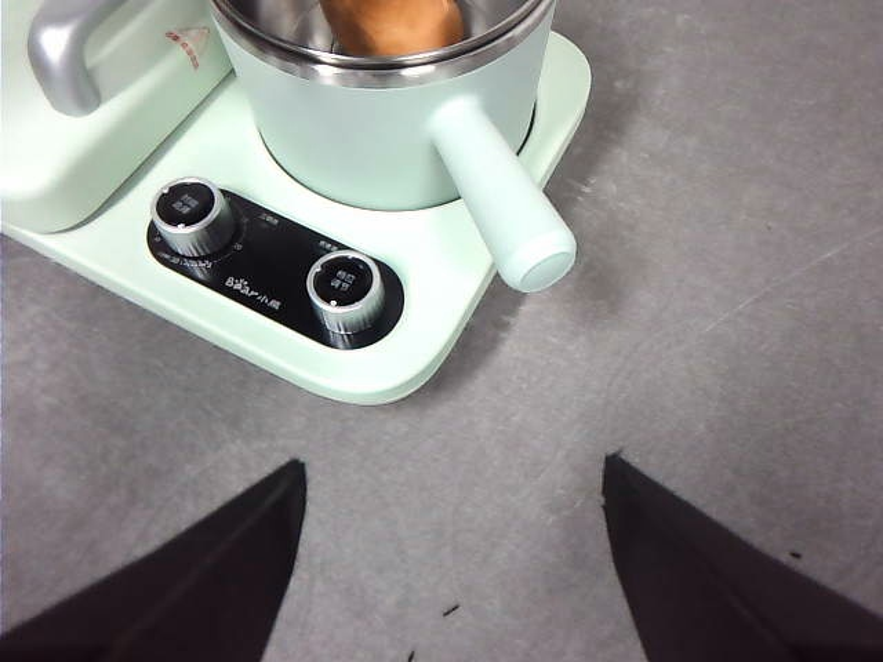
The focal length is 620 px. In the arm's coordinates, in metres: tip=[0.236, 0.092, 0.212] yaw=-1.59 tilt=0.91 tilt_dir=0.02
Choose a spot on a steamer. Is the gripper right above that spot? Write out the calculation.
Steamer: at (374, 97)
Going straight down, the gripper lands at: (466, 607)
Error right in the picture ≈ -0.035 m
Error up in the picture ≈ 0.169 m
Picture right, in the arm's axes = (cos(yaw), sin(yaw)) = (cos(-1.59), sin(-1.59)) = (-0.019, -1.000)
Picture up, in the arm's axes = (-sin(yaw), cos(yaw)) = (1.000, -0.019)
Move = error right × picture right + error up × picture up = -0.035 × (-0.019, -1.000) + 0.169 × (1.000, -0.019) = (0.170, 0.032) m
Goal = tip + move = (0.236, 0.092) + (0.170, 0.032) = (0.406, 0.124) m
Length of the move = √(0.170² + 0.032²) = 0.173 m
Lined up (within 0.02 m)? 0.173 ≥ 0.02, so no
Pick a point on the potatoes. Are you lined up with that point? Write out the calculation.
Potatoes: at (393, 21)
Going straight down, the gripper lands at: (466, 607)
Error right in the picture ≈ -0.030 m
Error up in the picture ≈ 0.216 m
Picture right, in the arm's axes = (cos(yaw), sin(yaw)) = (cos(-1.59), sin(-1.59)) = (-0.019, -1.000)
Picture up, in the arm's axes = (-sin(yaw), cos(yaw)) = (1.000, -0.019)
Move = error right × picture right + error up × picture up = -0.030 × (-0.019, -1.000) + 0.216 × (1.000, -0.019) = (0.217, 0.026) m
Goal = tip + move = (0.236, 0.092) + (0.217, 0.026) = (0.453, 0.118) m
Length of the move = √(0.217² + 0.026²) = 0.219 m
Lined up (within 0.02 m)? 0.219 ≥ 0.02, so no
